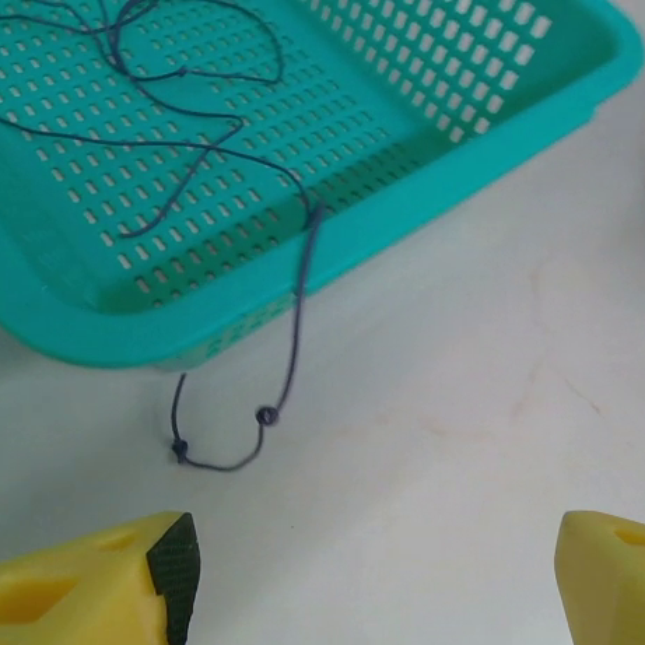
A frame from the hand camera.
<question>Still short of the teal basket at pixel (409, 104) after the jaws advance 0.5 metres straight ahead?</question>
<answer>no</answer>
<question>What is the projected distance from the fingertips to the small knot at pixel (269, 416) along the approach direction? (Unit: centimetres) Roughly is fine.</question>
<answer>12 centimetres or so.</answer>
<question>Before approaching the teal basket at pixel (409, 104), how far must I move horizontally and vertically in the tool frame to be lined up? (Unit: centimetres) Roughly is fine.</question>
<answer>The in-plane displacement from the gripper axis to the teal basket at pixel (409, 104) amounts to 2 centimetres right and 6 centimetres up.</answer>
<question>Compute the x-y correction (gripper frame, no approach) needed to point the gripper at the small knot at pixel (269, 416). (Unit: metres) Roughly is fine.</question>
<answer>The in-plane displacement from the gripper axis to the small knot at pixel (269, 416) amounts to 0.04 metres left and 0.06 metres down.</answer>
